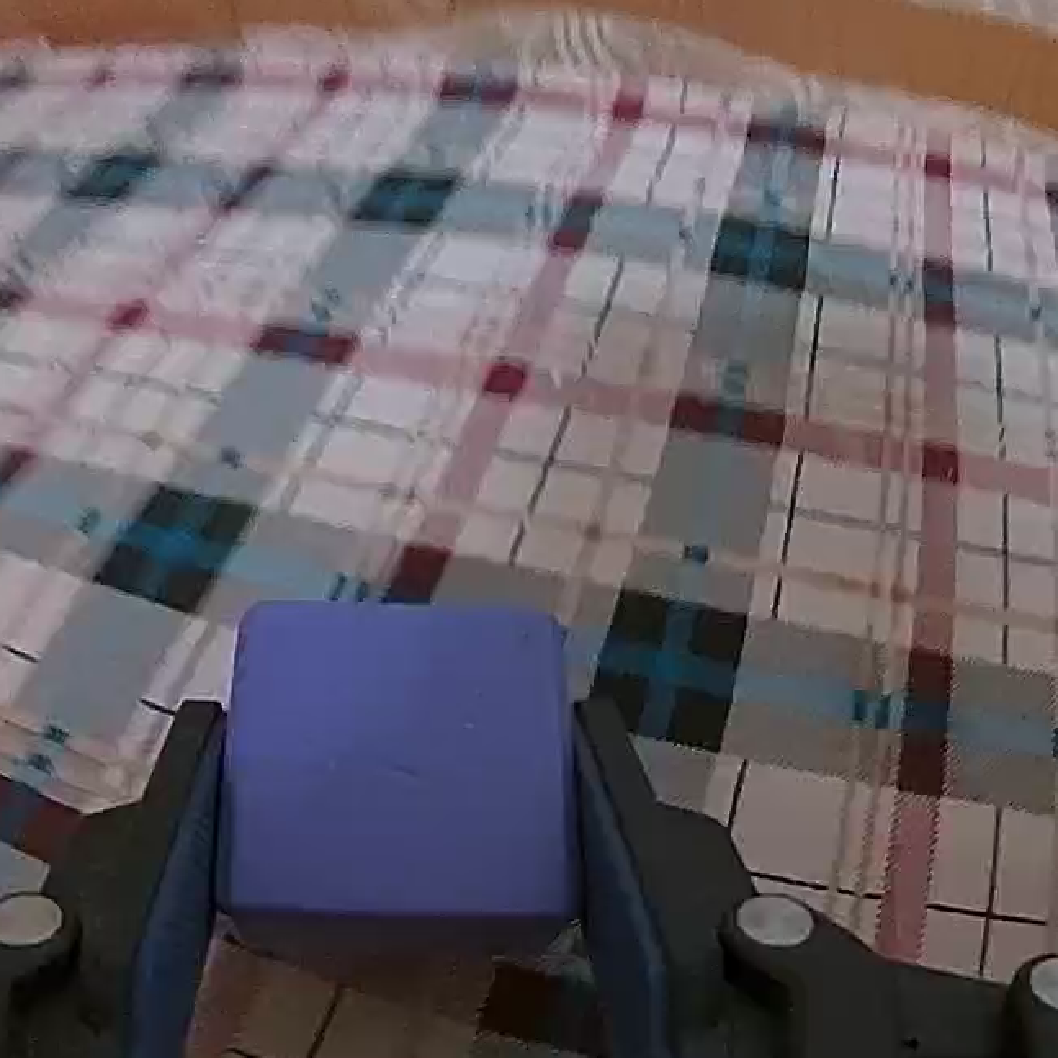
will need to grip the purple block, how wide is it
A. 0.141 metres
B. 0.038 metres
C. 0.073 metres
B. 0.038 metres
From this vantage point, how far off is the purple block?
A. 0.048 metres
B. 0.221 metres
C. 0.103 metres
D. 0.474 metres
C. 0.103 metres
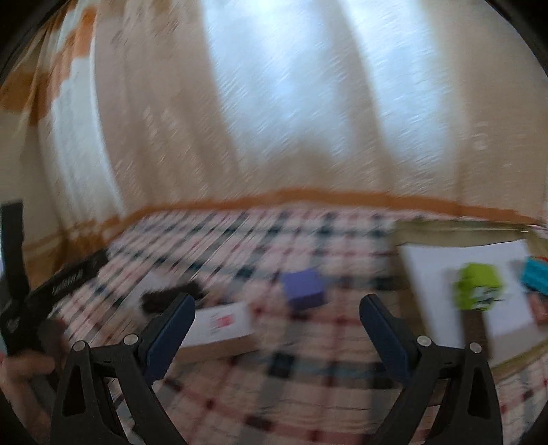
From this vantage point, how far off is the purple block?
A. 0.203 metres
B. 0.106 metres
A. 0.203 metres
